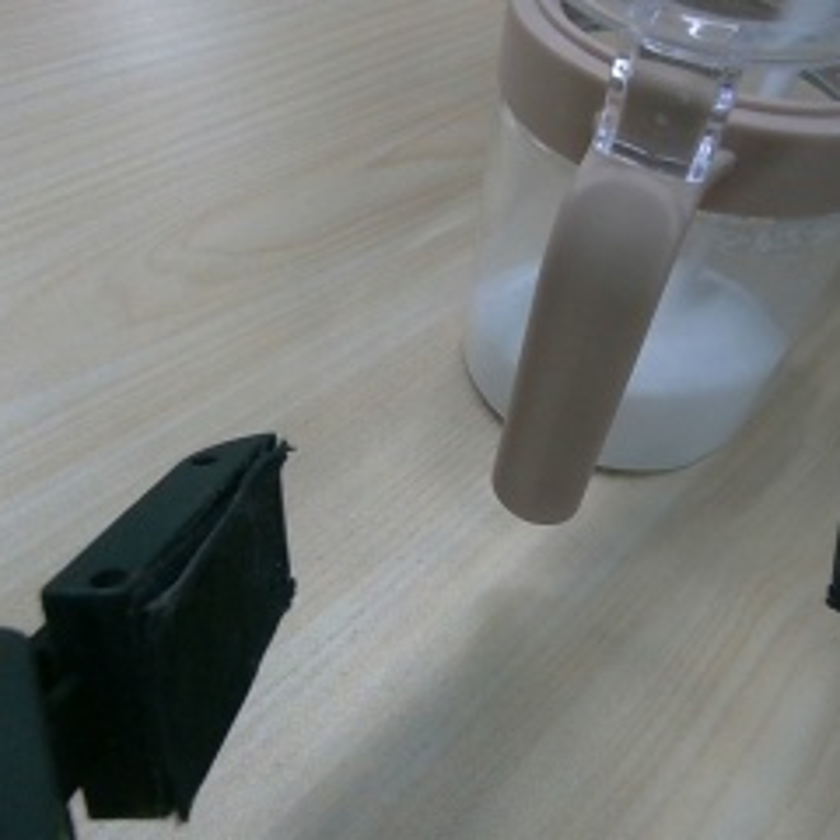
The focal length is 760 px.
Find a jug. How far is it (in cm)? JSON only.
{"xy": [610, 337], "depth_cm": 11.1}
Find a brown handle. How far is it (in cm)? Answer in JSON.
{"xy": [624, 215], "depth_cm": 10.2}
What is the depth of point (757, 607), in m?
0.166
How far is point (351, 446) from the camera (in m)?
0.178
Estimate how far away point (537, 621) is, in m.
0.156
